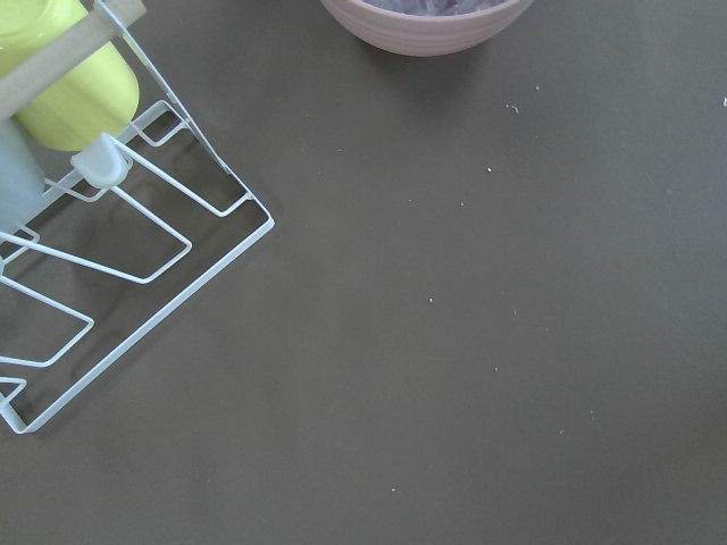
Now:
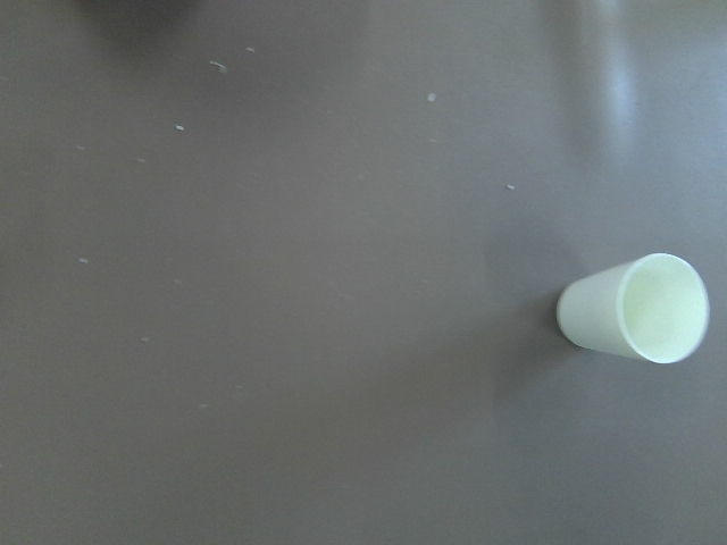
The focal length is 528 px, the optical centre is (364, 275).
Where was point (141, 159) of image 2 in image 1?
[459, 203]
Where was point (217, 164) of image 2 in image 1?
[526, 197]
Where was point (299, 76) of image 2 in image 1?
[588, 104]
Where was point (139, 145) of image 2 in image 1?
[455, 191]
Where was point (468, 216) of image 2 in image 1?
out of view
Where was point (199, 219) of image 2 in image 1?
[518, 251]
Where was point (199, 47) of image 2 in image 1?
[493, 94]
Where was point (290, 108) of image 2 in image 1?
[585, 135]
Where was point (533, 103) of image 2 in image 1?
out of view
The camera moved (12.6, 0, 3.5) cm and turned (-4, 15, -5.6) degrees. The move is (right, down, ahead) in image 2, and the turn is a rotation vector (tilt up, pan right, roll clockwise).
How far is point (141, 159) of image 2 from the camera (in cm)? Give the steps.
Match in image 1: (459, 203)
Lens distortion: small
With the camera's turn undone = (459, 203) rotated by (4, -15, 5.6) degrees = (328, 169)
Shift in x = 328 - 141 = 187 px
Pixels from centre = 328 - 364 = -36 px
Depth = (focal length · move right - pixels from centre · move ahead) / shift = (528 · 12.6 - (-36) · 3.5) / 187 = (6652.8 - (-126)) / 187 = 6778.8 / 187 = 36.3 cm
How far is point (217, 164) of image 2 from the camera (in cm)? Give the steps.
Match in image 1: (526, 197)
Lens distortion: small
With the camera's turn undone = (526, 197) rotated by (4, -15, 5.6) degrees = (392, 172)
Shift in x = 392 - 217 = 175 px
Pixels from centre = 392 - 364 = 28 px
Depth = (focal length · move right - pixels from centre · move ahead) / shift = (528 · 12.6 - 28 · 3.5) / 175 = (6652.8 - 98) / 175 = 6554.8 / 175 = 37.5 cm
